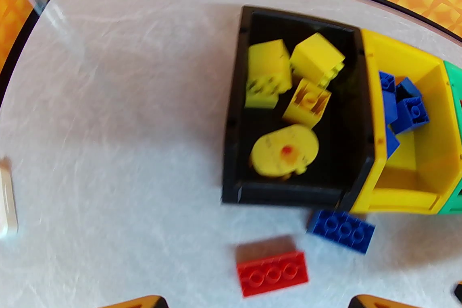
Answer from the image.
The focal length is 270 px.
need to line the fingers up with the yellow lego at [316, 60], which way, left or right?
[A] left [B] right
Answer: [B] right
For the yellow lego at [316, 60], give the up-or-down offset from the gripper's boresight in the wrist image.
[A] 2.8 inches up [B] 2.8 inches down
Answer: [A] 2.8 inches up
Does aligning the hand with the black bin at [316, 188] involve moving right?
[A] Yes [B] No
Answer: [A] Yes
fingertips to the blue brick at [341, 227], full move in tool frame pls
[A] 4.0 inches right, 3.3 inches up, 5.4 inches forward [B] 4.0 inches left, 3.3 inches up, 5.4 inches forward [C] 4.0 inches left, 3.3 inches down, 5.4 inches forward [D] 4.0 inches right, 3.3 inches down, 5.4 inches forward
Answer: [D] 4.0 inches right, 3.3 inches down, 5.4 inches forward
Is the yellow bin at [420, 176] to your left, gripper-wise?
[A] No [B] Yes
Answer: [A] No
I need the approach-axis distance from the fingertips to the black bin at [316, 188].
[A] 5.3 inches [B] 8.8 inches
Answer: [A] 5.3 inches
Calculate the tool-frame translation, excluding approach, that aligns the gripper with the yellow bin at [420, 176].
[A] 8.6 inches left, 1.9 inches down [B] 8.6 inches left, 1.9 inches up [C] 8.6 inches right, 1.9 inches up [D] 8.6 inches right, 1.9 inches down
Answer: [D] 8.6 inches right, 1.9 inches down
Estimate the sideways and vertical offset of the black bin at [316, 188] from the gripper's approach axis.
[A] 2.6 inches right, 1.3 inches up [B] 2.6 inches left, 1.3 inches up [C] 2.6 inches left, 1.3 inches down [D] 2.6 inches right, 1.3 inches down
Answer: [D] 2.6 inches right, 1.3 inches down
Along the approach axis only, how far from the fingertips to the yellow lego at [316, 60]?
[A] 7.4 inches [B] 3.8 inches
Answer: [A] 7.4 inches
